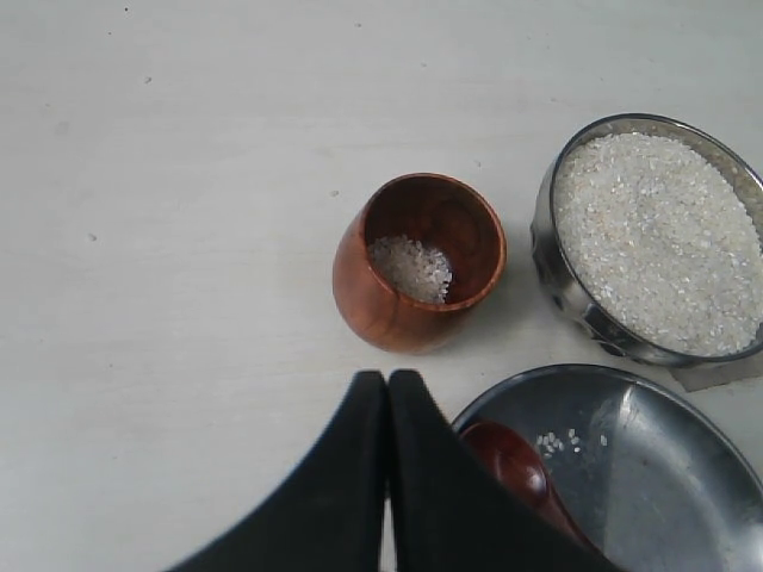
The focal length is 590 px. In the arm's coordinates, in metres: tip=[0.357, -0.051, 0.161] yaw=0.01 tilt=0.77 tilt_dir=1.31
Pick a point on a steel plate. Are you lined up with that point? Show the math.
Steel plate: at (665, 497)
Where the gripper would land, going straight down: (290, 457)
Error right in the picture ≈ 0.192 m
Error up in the picture ≈ -0.018 m
Picture right, in the arm's axes = (cos(yaw), sin(yaw)) = (cos(0.01), sin(0.01)) = (1.000, 0.010)
Picture up, in the arm's axes = (-sin(yaw), cos(yaw)) = (-0.010, 1.000)
Move = error right × picture right + error up × picture up = 0.192 × (1.000, 0.010) + (-0.018) × (-0.010, 1.000) = (0.192, -0.016) m
New position = tip + move = (0.357, -0.051) + (0.192, -0.016) = (0.549, -0.067) m
Length of the move = √(0.192² + (-0.016)²) = 0.193 m
Lined up (within 0.02 m)? 0.193 ≥ 0.02, so no
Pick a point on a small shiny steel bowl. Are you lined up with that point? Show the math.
Small shiny steel bowl: at (570, 297)
Where the gripper would land, going straight down: (290, 457)
Error right in the picture ≈ 0.124 m
Error up in the picture ≈ 0.072 m
Picture right, in the arm's axes = (cos(yaw), sin(yaw)) = (cos(0.01), sin(0.01)) = (1.000, 0.010)
Picture up, in the arm's axes = (-sin(yaw), cos(yaw)) = (-0.010, 1.000)
Move = error right × picture right + error up × picture up = 0.124 × (1.000, 0.010) + 0.072 × (-0.010, 1.000) = (0.123, 0.073) m
New position = tip + move = (0.357, -0.051) + (0.123, 0.073) = (0.480, 0.022) m
Length of the move = √(0.123² + 0.073²) = 0.143 m
Lined up (within 0.02 m)? 0.143 ≥ 0.02, so no
